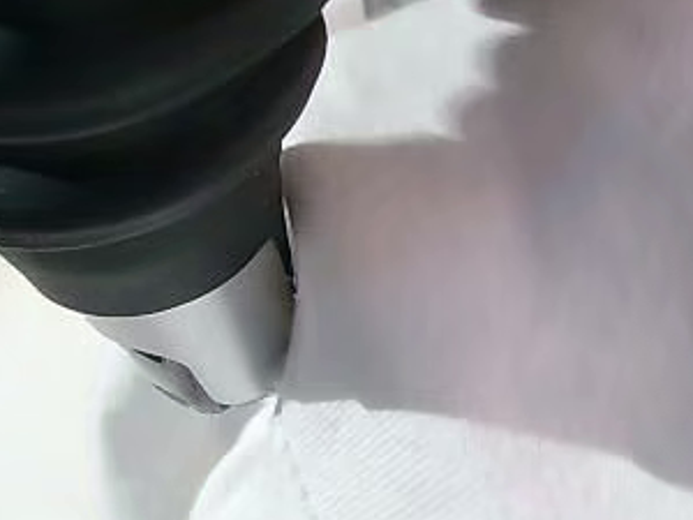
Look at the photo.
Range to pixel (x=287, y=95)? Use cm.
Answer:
The camera is 7.1 cm from pixel (x=287, y=95).
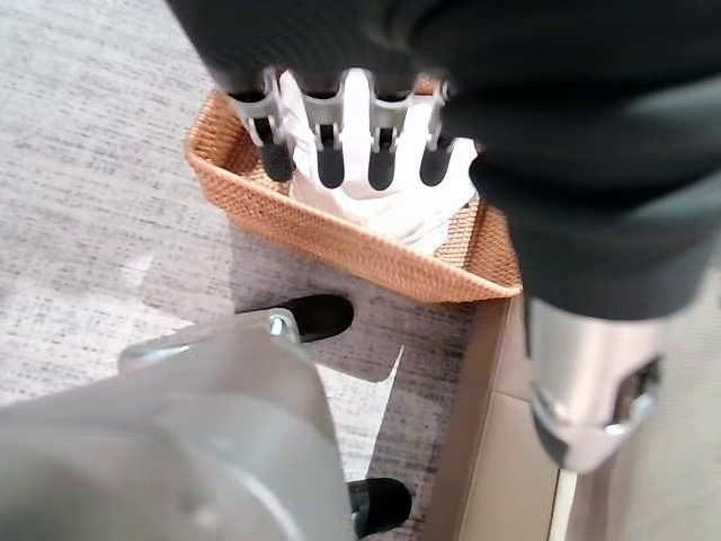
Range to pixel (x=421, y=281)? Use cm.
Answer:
The camera is 44.2 cm from pixel (x=421, y=281).
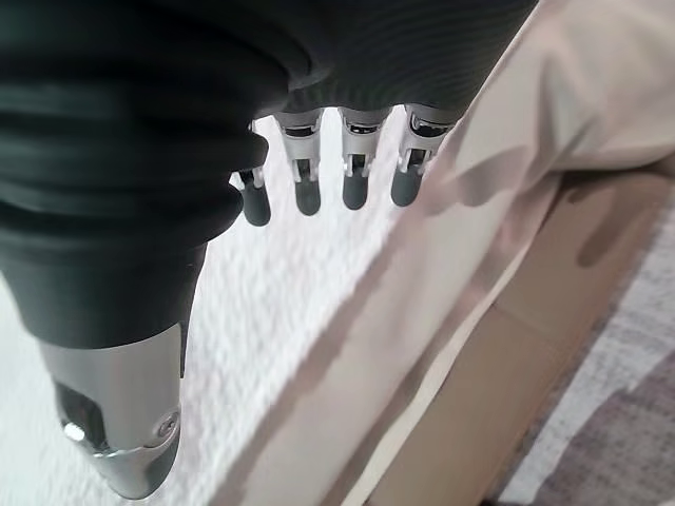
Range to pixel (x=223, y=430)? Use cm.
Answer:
The camera is 20.7 cm from pixel (x=223, y=430).
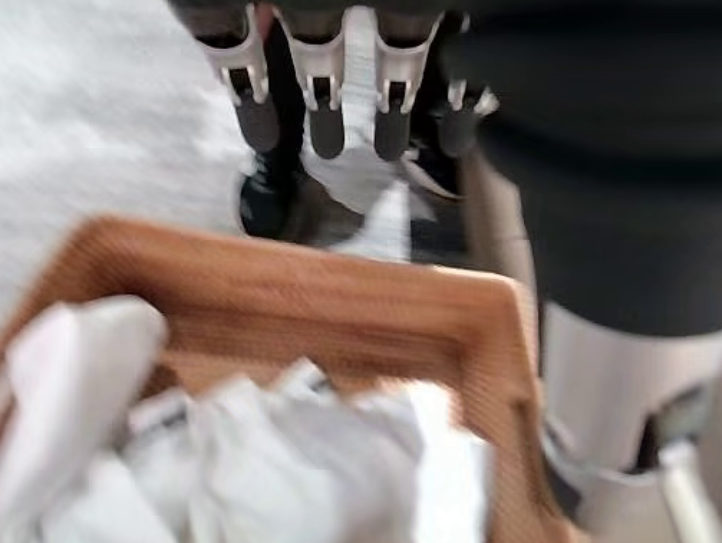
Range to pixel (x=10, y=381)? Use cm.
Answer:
The camera is 28.7 cm from pixel (x=10, y=381).
